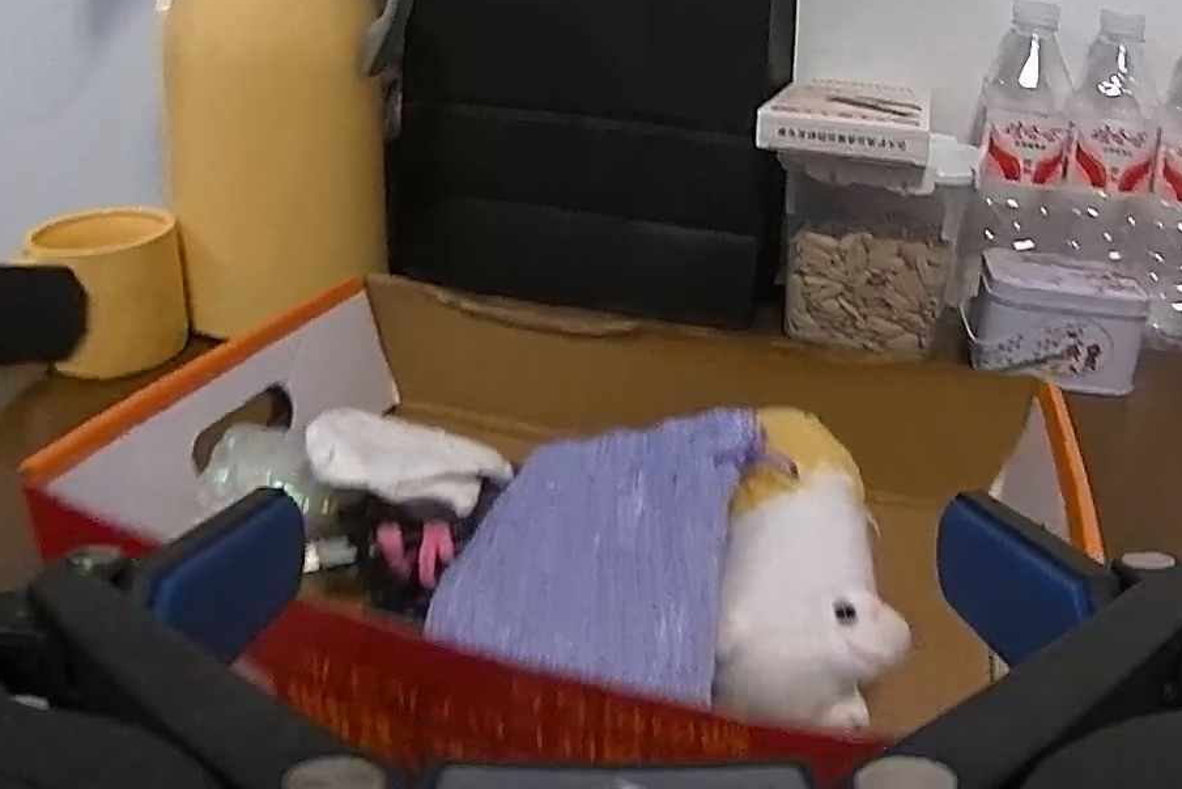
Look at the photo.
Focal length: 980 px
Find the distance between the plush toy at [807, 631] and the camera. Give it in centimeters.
26.2 cm
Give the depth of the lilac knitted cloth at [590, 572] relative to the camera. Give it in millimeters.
295 mm
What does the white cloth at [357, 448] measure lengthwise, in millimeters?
65 mm
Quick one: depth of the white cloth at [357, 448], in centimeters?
32.6 cm
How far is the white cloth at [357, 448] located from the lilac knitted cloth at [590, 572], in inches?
3.7 in
